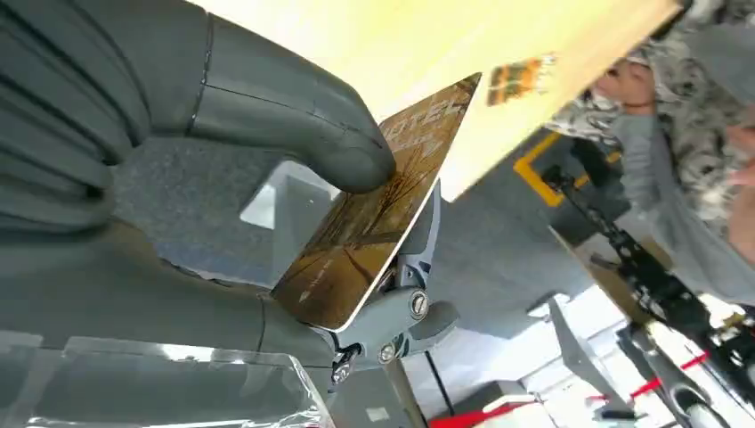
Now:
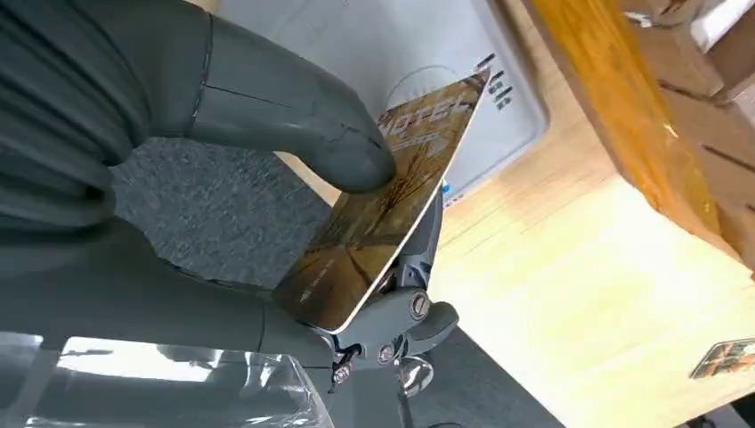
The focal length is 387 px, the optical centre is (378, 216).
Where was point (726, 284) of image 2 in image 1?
out of view
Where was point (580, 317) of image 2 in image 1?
[355, 37]
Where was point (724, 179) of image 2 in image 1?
out of view
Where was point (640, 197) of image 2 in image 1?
out of view
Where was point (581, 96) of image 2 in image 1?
out of view
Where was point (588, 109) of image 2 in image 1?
out of view
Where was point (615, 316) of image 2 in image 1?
[387, 34]
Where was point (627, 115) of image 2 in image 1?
out of view
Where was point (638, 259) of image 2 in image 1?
out of view
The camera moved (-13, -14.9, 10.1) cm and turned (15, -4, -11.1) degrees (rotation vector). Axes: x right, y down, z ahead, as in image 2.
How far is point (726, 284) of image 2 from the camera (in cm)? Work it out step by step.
Match in image 1: out of view, so can't triangulate
Estimated depth ≈ 30.6 cm
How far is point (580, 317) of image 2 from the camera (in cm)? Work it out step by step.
Match in image 1: (355, 37)
Lens distortion: small
With the camera's turn undone = (355, 37) rotated by (-15, 4, 11.1) degrees = (406, 150)
Disparity in x = 406 - 580 = -174 px
Pixels from centre = 406 - 378 = 28 px
Depth = (focal length × move right - pixels from centre × move ahead) / disparity = (387 × (-13) - 28 × 10.1) / (-174) = (-5031 - 282.8) / (-174) = -5313.8 / (-174) = 30.5 cm
